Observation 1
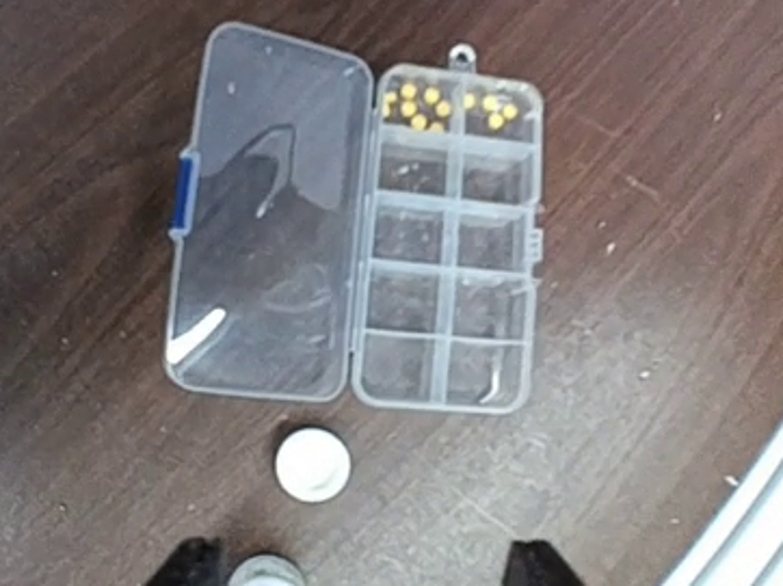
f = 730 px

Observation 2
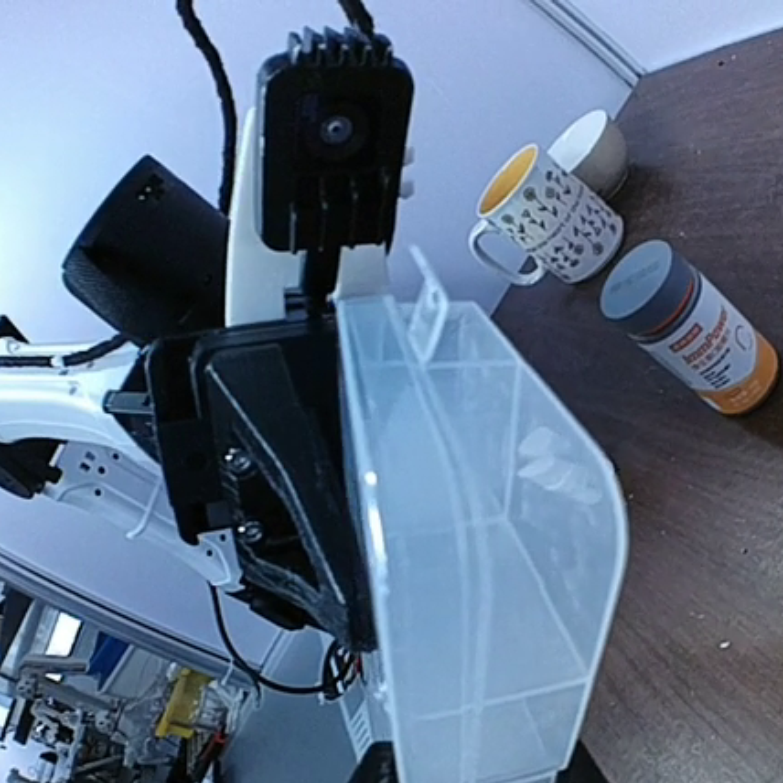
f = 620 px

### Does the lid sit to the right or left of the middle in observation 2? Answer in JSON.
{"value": "right"}

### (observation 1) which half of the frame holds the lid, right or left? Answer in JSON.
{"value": "left"}

